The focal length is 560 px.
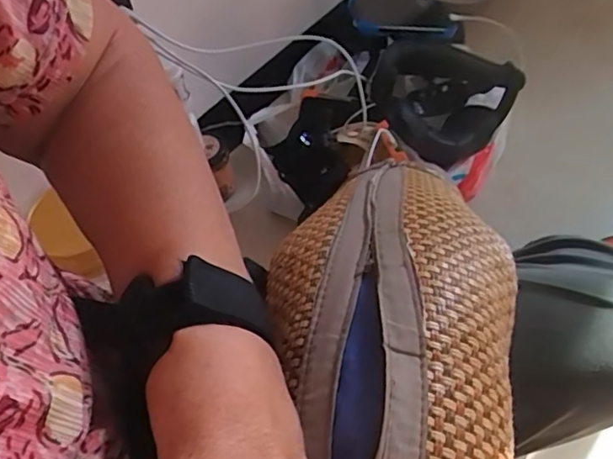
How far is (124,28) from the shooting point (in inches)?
9.97

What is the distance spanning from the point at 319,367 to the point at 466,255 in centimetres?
9.2

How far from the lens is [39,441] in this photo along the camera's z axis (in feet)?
0.552

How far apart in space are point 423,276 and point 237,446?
118 millimetres

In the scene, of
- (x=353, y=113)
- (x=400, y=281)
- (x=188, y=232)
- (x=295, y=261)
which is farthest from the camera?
(x=353, y=113)

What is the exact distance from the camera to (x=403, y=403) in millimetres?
218

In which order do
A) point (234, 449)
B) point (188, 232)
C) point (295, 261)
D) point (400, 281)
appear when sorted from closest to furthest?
point (234, 449), point (188, 232), point (400, 281), point (295, 261)

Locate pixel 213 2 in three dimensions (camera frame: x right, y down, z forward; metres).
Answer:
(-0.104, -0.255, 0.633)

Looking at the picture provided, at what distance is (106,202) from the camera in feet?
0.783

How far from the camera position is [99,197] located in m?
0.241

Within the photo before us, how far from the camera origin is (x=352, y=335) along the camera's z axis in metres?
0.245

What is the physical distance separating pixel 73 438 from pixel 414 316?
0.140m

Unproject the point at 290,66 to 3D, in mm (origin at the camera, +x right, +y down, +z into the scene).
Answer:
(-25, -262, 907)

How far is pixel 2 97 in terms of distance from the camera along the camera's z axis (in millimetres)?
215

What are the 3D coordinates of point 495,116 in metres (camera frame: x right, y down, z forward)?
(0.257, -0.154, 0.769)

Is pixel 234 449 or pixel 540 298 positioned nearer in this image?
pixel 234 449

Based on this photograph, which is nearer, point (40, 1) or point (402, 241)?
point (40, 1)

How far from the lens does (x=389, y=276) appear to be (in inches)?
10.16

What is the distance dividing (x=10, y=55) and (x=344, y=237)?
16.6 cm

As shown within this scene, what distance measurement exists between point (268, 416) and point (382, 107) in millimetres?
623

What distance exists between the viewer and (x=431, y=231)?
286 mm

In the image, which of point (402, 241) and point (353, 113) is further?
point (353, 113)

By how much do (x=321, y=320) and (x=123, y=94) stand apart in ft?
0.432
